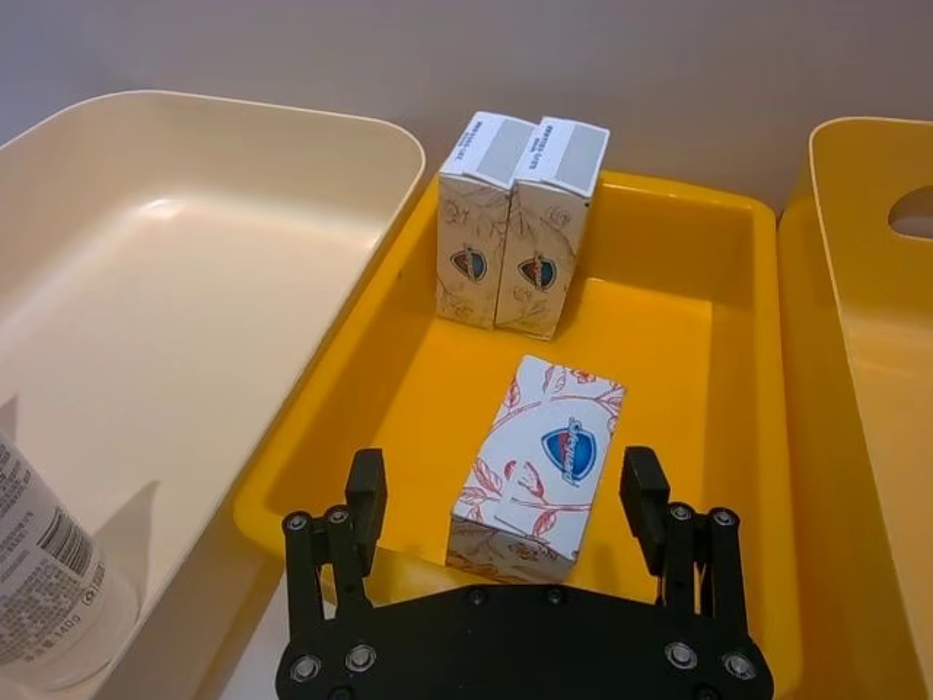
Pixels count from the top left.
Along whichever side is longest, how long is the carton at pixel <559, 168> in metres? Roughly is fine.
0.11 metres
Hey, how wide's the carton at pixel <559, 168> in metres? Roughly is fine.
0.03 metres
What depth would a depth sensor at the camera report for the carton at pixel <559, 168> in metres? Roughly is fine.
0.26 metres
